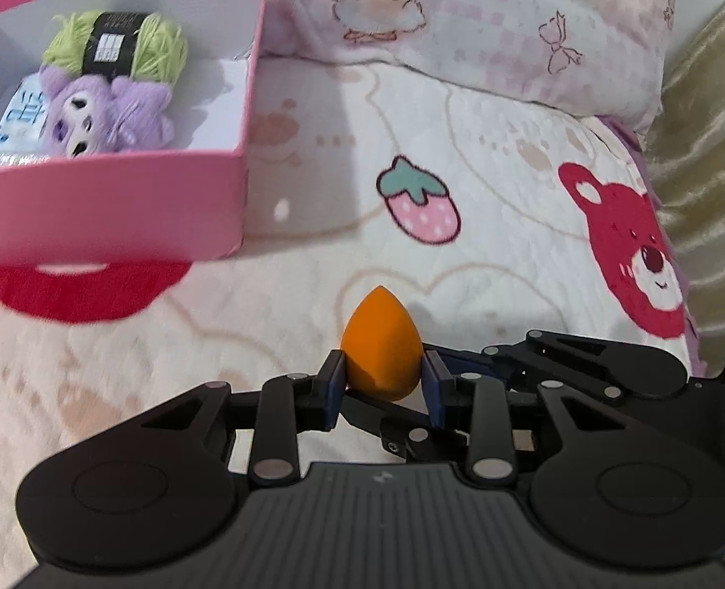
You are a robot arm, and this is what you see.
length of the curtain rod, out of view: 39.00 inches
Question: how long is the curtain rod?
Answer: the curtain rod is 39.00 inches long.

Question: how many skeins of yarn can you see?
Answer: there's one skein of yarn.

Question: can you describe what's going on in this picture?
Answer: a black gripper is holding a smooth orange object with a pointed top above a pale bedspread printed with bears, paw prints and a strawberry. a pink box in the upper left holds a few things, including green yarn and a purple plush toy. part of a pillow shows along the top edge.

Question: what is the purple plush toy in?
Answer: the pink box

Question: Compute the norm of the vector from the spot at (256,227) to the pale quilt at (502,130). Report lengths in cm. Round it.
Answer: 27

